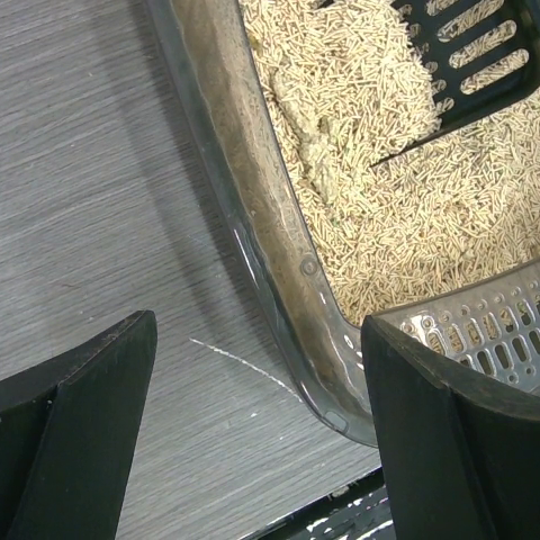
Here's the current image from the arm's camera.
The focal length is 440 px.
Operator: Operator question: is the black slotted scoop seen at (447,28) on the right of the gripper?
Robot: Yes.
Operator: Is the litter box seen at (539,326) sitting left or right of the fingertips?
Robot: Right.
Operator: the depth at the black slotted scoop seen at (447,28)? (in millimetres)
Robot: 264 mm.
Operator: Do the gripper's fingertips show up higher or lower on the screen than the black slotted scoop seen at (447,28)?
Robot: Lower.
